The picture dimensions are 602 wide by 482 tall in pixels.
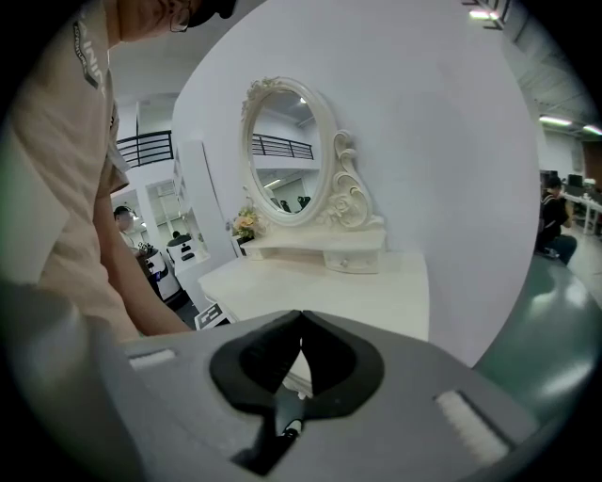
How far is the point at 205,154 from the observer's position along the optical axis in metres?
1.18

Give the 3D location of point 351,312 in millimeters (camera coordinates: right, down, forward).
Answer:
(108, 164, 284)

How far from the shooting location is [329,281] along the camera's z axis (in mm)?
416

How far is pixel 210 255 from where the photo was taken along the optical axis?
1.27m

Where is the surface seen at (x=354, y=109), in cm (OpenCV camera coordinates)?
(17.4, -42.6, 36.7)

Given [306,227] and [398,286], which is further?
[306,227]

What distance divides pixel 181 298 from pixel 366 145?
3236 mm

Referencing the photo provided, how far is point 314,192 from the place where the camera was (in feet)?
1.75

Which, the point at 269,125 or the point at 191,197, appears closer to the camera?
the point at 269,125

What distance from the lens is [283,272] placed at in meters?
0.55

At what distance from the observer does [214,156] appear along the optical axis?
1056 mm

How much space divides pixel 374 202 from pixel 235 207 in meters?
1.01

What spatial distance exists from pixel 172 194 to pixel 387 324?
194.24 inches

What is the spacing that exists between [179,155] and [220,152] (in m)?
0.54

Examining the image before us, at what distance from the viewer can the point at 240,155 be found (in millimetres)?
725

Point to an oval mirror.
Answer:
(280,150)

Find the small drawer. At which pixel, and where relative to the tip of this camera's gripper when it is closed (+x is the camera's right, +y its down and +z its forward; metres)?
(353,263), offset (0.156, 0.022, 0.292)

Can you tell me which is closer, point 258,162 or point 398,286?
point 398,286

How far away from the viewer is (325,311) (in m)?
0.31
